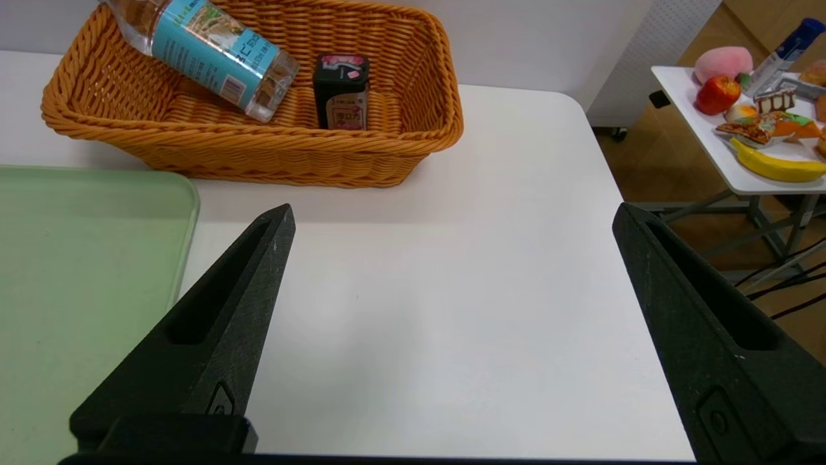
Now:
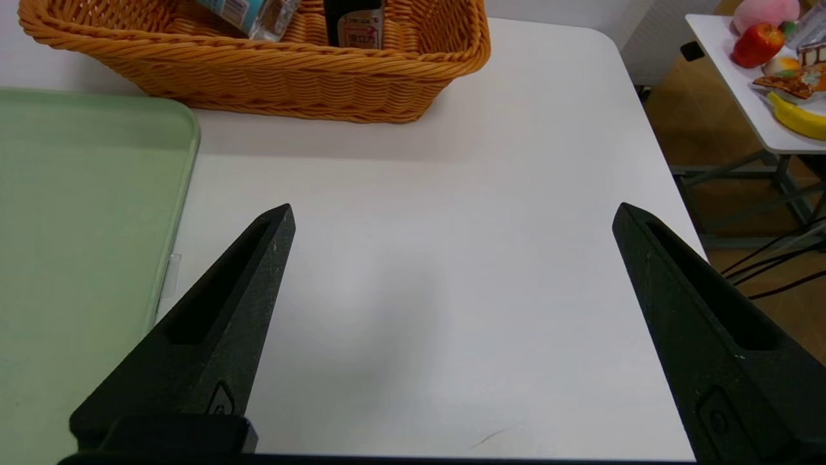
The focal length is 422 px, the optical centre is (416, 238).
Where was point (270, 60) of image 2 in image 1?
[265, 143]
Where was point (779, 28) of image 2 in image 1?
[736, 80]
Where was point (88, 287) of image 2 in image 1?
[93, 353]
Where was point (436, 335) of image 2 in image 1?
[419, 390]
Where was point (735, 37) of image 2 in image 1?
[698, 87]
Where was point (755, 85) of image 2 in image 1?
[718, 131]
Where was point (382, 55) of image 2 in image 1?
[366, 135]
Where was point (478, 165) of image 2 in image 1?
[457, 225]
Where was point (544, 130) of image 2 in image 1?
[518, 189]
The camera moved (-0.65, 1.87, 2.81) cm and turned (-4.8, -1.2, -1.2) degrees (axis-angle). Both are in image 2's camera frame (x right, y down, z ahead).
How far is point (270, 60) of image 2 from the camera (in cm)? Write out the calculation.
In image 1: (265, 143)
Lens distortion: small
Corrected for the turn = (265, 143) rotated by (4.8, 1.2, 1.2) degrees = (274, 103)
Shift in y = 103 - 60 = 43 px
Pixels from centre = 103 - 238 = -135 px
Depth = (focal length * move down - pixels from centre * move ahead) / shift = (422 * 1.87 - (-135) * 2.81) / 43 = (789.14 - (-379.35)) / 43 = 1168.49 / 43 = 27.2 cm
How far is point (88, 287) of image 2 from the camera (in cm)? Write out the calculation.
In image 1: (93, 353)
Lens distortion: small
Corrected for the turn = (93, 353) rotated by (4.8, 1.2, 1.2) degrees = (111, 308)
Shift in x = 111 - 88 = 23 px
Pixels from centre = 111 - 416 = -305 px
Depth = (focal length * move right - pixels from centre * move ahead) / shift = (422 * (-0.65) - (-305) * 2.81) / 23 = (-274.3 - (-857.05)) / 23 = 582.75 / 23 = 25.3 cm
